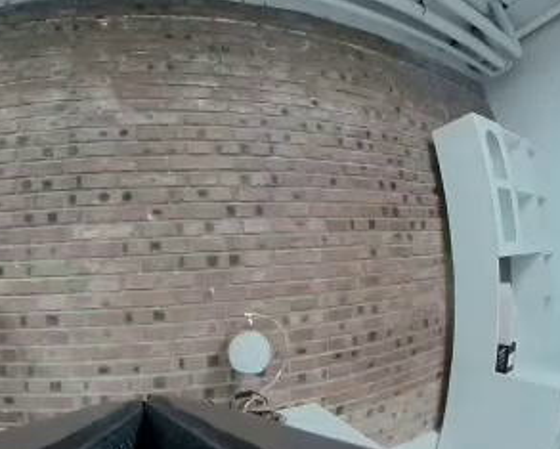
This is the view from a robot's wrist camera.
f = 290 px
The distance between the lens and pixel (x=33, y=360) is 62.9 centimetres.
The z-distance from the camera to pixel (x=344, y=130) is 138.2 centimetres.
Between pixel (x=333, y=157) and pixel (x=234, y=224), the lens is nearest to pixel (x=234, y=224).
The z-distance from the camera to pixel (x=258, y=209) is 110.3 centimetres.
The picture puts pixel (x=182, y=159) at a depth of 99.3 centimetres.
